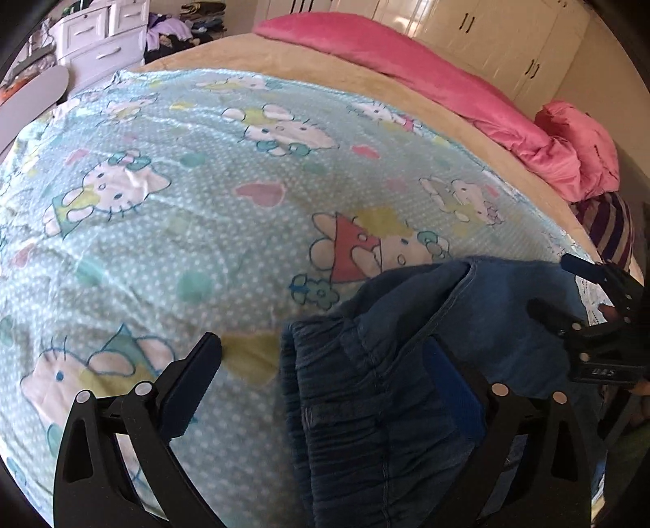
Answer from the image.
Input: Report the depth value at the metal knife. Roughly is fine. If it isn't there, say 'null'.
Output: null
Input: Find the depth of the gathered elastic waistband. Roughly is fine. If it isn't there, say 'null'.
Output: 4 inches
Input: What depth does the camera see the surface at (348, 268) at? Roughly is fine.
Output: 6 inches
